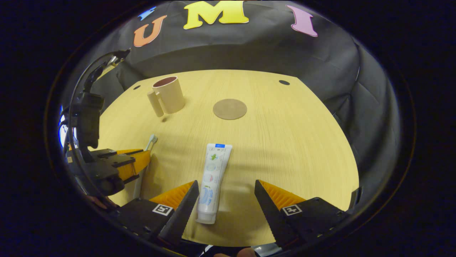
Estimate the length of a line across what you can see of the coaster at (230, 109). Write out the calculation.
True size ≈ 9.3 cm
Edges: (212, 109), (247, 109)
Size in pixels = 247 − 212 = 35 px
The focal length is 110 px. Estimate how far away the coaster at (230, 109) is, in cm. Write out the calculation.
Depth = focal length × true size ÷ size in pixels = 110 × 9.3 ÷ 35 = 29.2 cm
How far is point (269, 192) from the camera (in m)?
0.106
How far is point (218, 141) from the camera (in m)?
0.234
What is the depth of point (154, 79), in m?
0.526
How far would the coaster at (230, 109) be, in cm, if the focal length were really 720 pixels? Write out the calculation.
Depth = focal length × true size ÷ size in pixels = 720 × 9.3 ÷ 35 = 191.3 cm
